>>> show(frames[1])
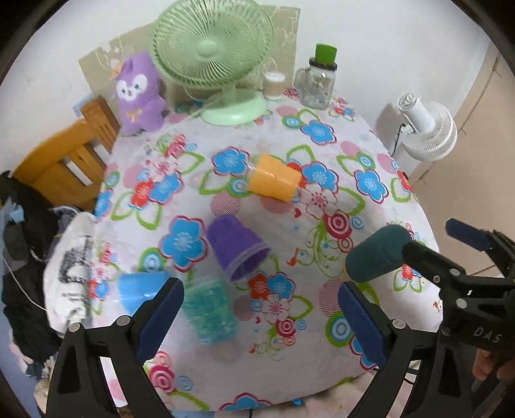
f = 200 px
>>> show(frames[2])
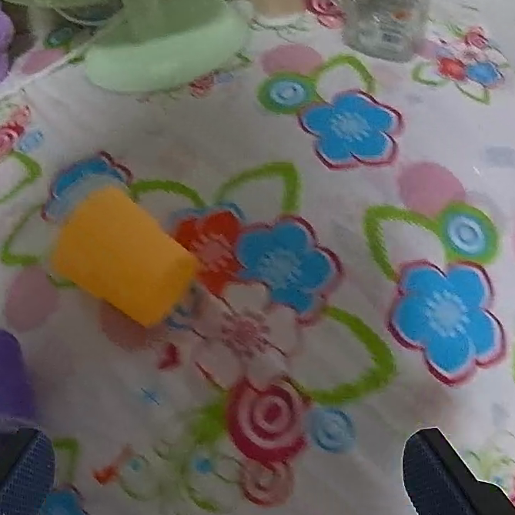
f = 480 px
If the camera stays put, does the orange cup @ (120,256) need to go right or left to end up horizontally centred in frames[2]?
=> Right.
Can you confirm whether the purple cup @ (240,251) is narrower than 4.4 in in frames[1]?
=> Yes.
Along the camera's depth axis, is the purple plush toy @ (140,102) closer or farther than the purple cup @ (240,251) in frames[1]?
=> Farther.
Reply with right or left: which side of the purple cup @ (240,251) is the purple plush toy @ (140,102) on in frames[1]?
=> Left.
